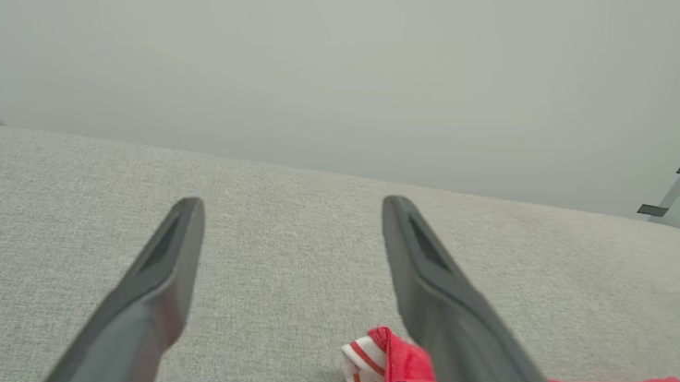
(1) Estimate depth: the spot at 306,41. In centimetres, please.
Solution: 64.2
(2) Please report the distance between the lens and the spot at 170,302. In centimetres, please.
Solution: 7.7
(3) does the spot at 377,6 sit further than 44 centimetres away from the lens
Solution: Yes.
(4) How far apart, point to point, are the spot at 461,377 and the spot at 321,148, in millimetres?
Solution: 680
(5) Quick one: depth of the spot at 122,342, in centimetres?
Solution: 6.5
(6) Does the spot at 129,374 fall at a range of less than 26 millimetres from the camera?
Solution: No.
